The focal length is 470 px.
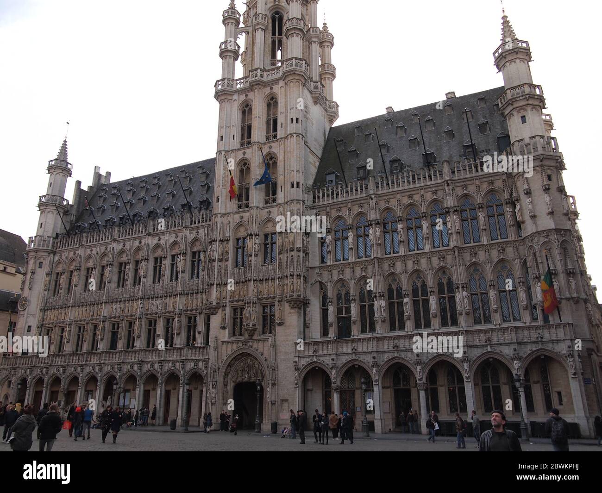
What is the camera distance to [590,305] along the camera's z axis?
32375 mm

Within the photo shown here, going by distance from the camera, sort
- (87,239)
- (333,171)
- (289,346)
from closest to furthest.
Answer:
(289,346), (333,171), (87,239)

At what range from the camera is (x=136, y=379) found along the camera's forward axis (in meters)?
42.4

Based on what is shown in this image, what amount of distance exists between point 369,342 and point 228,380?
11.7 meters

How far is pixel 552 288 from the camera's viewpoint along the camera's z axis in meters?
29.4

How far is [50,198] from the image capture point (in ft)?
177

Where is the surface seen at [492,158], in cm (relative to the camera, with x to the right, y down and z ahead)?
(1424, -656, 3525)

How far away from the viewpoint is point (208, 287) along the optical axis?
40156 mm

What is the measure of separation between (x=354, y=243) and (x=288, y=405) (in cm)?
1342

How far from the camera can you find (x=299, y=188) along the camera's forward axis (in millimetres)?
39812

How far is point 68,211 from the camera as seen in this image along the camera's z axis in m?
55.6

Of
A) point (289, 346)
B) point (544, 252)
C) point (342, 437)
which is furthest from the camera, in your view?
point (289, 346)

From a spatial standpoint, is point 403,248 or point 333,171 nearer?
point 403,248

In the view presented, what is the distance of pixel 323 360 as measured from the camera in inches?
1367

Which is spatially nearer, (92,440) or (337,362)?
(92,440)

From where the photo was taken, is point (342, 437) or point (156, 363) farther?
point (156, 363)

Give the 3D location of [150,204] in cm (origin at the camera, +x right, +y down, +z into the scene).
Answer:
(-1668, -463, 5250)

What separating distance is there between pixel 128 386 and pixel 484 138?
37740mm

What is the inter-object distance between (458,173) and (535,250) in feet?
27.3

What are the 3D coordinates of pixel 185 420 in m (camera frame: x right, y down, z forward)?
(-8.82, 13.25, 36.09)

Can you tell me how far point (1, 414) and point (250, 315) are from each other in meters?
17.4

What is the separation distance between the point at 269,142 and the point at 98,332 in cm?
2483

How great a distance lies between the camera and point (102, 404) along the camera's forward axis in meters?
43.1
